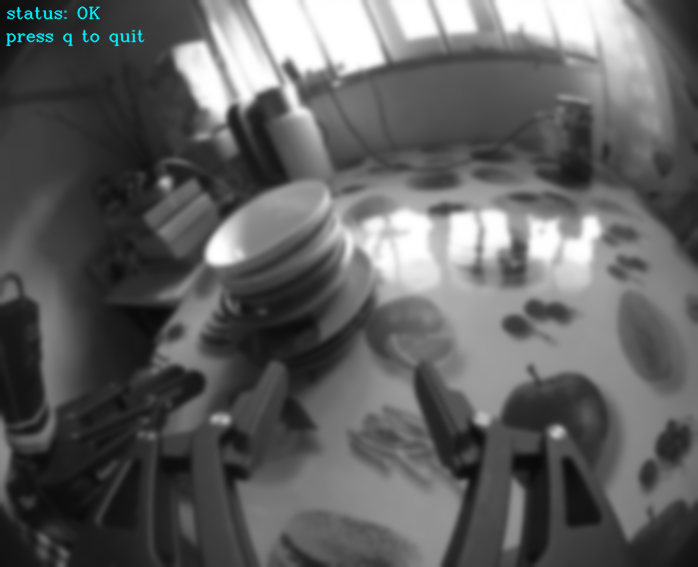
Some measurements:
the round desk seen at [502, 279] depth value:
0.213 metres
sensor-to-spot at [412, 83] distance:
0.452 metres
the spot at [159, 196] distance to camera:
0.462 metres
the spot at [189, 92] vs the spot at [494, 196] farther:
the spot at [189, 92]
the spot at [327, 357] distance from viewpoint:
0.202 metres
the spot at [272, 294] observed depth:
0.181 metres
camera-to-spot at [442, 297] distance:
0.224 metres
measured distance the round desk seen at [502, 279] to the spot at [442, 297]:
0.060 metres
